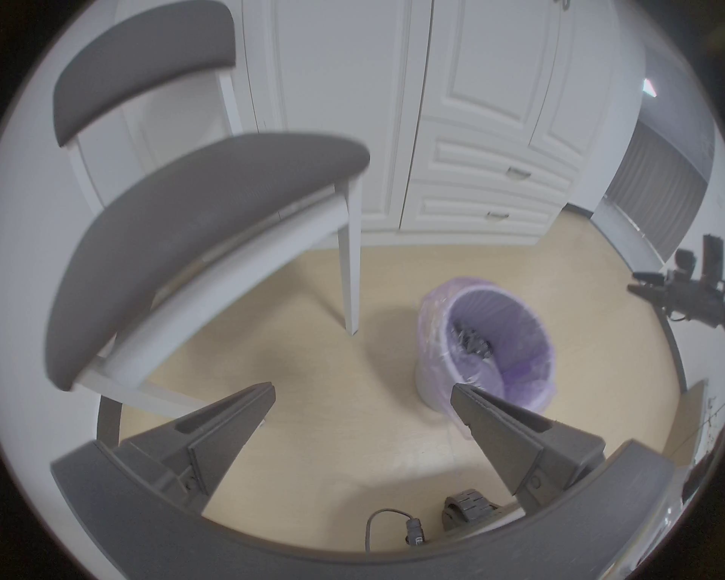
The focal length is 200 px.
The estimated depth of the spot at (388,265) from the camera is 68.8 cm.
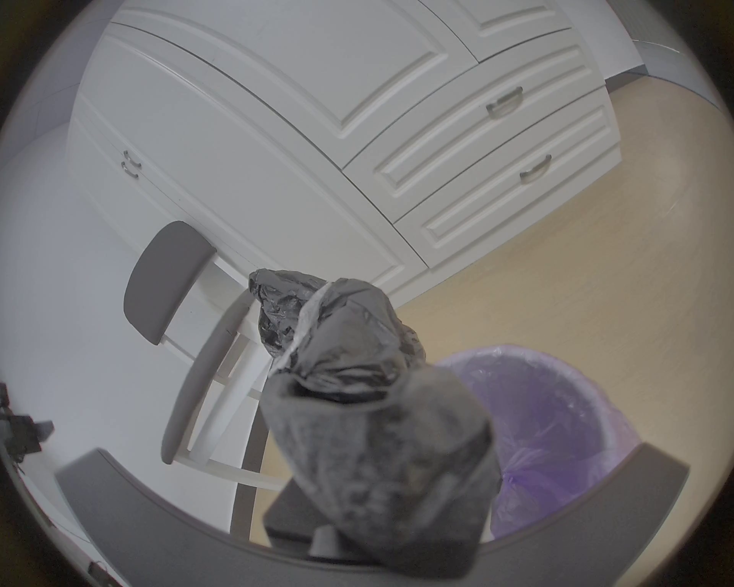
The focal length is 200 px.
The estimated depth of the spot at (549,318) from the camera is 32.1 cm.
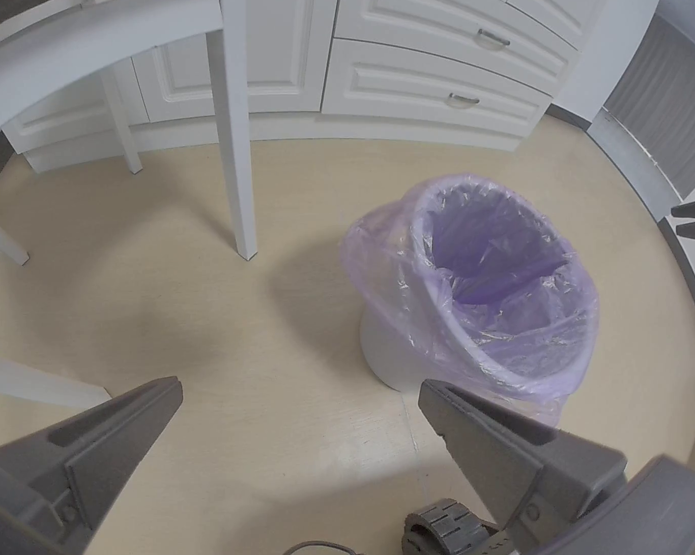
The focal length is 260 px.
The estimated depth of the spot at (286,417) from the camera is 33.7 cm.
